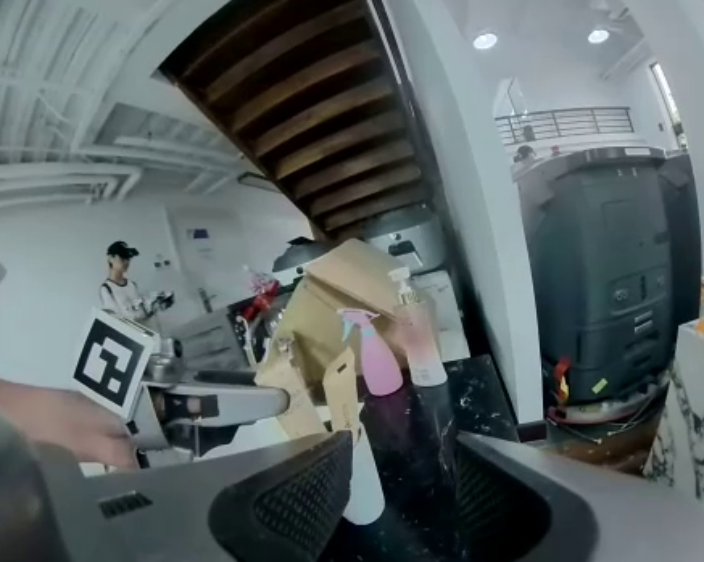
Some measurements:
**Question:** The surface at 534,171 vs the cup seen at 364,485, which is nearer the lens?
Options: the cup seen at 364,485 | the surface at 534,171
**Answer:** the cup seen at 364,485

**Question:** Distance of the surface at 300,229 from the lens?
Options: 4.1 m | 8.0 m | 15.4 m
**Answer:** 4.1 m

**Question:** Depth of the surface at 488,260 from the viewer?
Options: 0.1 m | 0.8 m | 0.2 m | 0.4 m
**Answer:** 0.8 m

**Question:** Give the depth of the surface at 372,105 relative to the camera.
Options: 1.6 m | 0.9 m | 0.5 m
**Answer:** 1.6 m

